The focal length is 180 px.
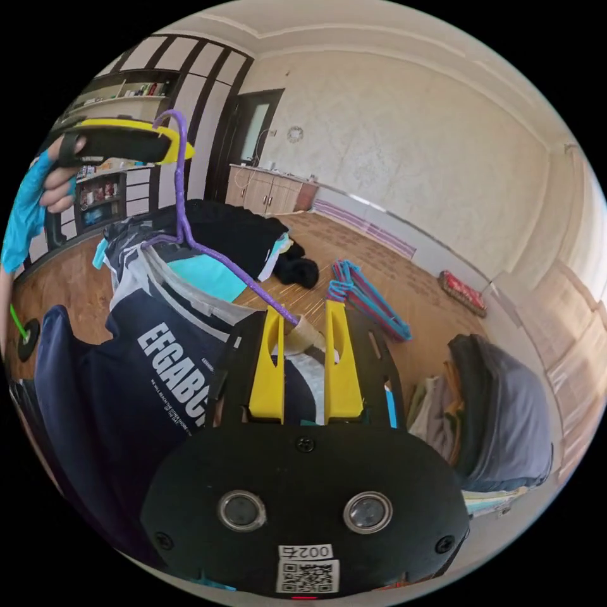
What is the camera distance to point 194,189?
2733 mm

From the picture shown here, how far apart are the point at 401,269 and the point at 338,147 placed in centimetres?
195.0

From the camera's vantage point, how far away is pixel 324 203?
235.5 cm

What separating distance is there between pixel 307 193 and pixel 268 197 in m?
0.555

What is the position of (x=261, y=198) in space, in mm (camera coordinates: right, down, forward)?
(-646, -1538, 2253)

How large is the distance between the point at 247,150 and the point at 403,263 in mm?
3333

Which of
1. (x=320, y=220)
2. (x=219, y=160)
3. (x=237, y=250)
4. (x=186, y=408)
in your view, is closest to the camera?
(x=186, y=408)

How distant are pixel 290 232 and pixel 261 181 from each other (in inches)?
60.14

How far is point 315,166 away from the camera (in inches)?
84.43

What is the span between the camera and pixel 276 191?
82.79 inches

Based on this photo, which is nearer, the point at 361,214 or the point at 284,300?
the point at 284,300

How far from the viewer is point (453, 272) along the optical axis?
1897 mm

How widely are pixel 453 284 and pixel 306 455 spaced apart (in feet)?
7.784

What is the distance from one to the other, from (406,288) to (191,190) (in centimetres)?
406.9

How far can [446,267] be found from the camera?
1.916 m

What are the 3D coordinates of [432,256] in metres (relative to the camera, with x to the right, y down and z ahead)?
(1.706, -0.653, 1.964)

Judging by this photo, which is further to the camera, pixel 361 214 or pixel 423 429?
pixel 361 214

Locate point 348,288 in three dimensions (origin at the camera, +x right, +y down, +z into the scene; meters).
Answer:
(0.177, -0.069, 0.729)

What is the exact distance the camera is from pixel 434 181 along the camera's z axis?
5.054 feet

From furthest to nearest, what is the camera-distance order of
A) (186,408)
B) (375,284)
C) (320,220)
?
(320,220), (375,284), (186,408)

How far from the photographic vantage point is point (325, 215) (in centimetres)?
237.4

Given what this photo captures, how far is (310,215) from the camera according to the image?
7.093 ft

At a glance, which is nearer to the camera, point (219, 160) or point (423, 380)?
point (423, 380)
